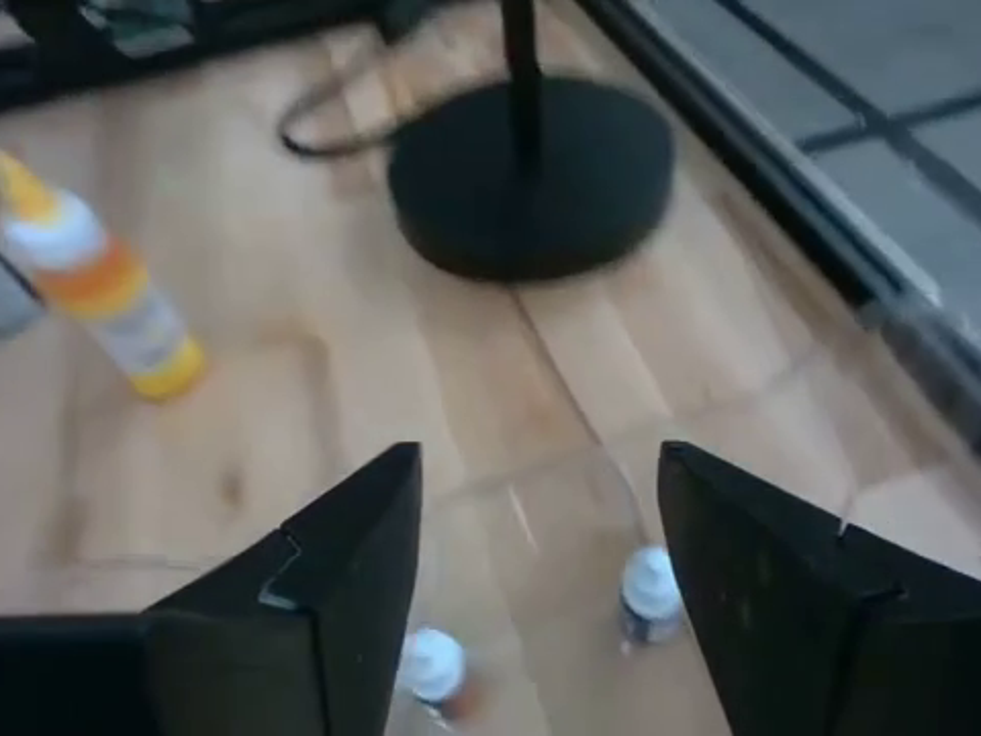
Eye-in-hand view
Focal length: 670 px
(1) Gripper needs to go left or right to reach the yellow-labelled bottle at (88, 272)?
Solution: left
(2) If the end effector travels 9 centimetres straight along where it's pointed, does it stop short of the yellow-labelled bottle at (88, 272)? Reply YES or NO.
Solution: YES
